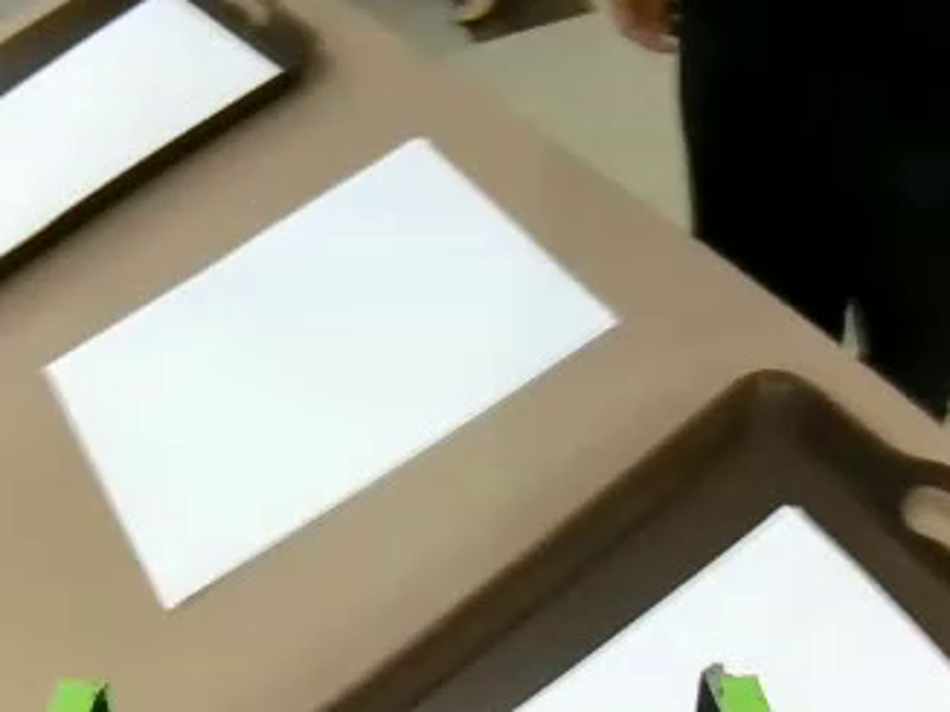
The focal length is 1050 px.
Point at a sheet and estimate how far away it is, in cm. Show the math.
Position in the image: (399, 306)
Opposite edges: (106, 490), (522, 229)
Apparent span = sqrt((522 - 106)**2 + (490 - 229)**2) = 491 px
Actual span ~ 29.7 cm
Distance from the camera = focal length * actual span / apparent span = 1050 * 29.7 / 491 = 63.5 cm
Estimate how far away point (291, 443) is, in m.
0.587
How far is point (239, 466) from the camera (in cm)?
58.7
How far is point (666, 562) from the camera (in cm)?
48.7
